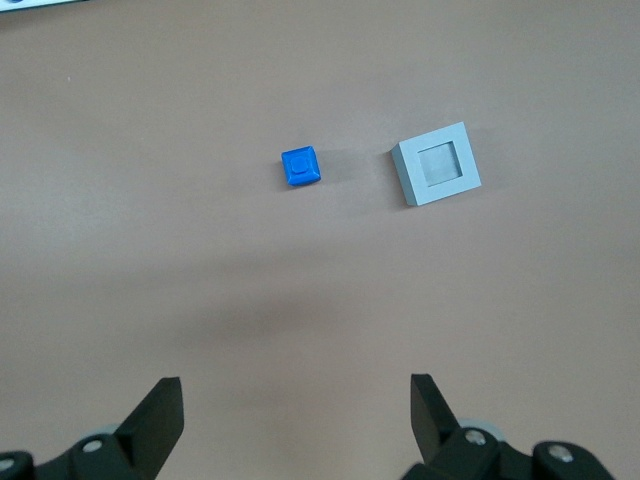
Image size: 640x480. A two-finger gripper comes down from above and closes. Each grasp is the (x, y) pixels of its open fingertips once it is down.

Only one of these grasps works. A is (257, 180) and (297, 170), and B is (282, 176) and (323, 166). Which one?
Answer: B

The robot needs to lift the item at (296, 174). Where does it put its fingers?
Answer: [[280, 173], [324, 162]]

